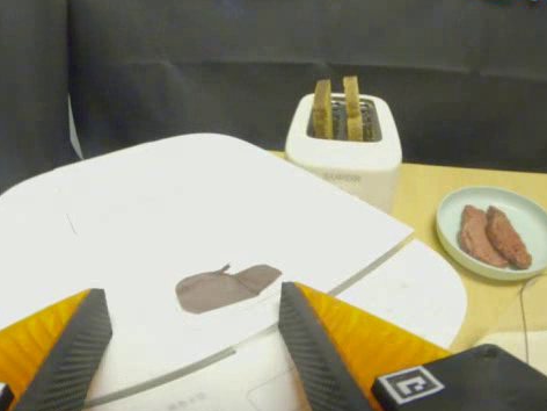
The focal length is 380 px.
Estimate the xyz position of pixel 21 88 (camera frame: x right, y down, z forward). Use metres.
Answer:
(-0.600, -0.301, 0.694)

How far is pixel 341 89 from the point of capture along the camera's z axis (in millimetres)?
711

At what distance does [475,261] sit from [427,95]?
0.399 metres

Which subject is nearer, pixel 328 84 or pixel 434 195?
pixel 328 84

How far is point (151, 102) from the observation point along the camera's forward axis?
820 mm

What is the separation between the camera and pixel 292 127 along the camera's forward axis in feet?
1.641

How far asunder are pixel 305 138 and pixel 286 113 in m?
0.324

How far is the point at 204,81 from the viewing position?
76.3cm

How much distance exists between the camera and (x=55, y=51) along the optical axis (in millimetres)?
748

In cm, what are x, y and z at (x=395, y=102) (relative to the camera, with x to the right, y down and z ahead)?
(25.6, -21.9, 69.9)

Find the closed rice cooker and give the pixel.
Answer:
[183,259]

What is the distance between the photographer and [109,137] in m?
0.910

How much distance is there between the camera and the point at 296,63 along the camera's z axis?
0.700 m

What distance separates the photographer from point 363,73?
683mm

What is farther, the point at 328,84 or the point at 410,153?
the point at 410,153

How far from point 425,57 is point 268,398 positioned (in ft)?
2.322

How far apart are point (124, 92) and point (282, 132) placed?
16.18 inches
